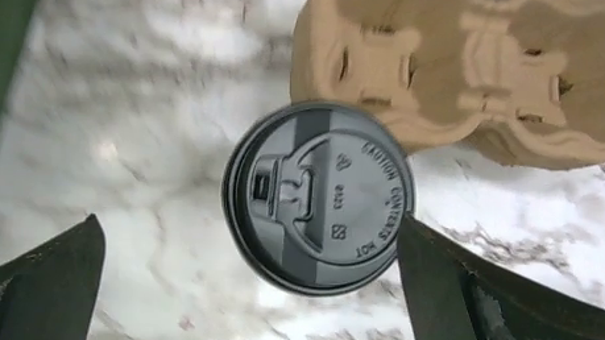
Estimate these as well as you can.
**How far to the side of the end effector does the brown pulp carrier lie?**
Right 18.5 cm

**Would the hand remain short of the brown pulp carrier following a 30 cm forward move along its axis?**
Nope

